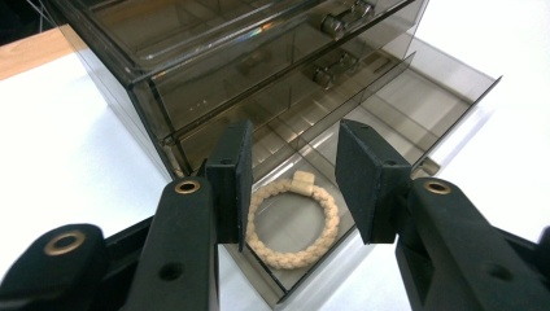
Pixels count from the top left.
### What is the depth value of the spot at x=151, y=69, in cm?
Roughly 9.8 cm.

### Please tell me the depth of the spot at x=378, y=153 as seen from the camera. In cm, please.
Roughly 8.5 cm.

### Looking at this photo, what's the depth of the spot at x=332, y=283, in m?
Roughly 0.157 m.

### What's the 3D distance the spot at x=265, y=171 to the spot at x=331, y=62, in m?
Roughly 0.084 m.

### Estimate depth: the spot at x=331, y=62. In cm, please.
Roughly 18.0 cm.

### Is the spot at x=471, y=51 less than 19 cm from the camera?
Nope.

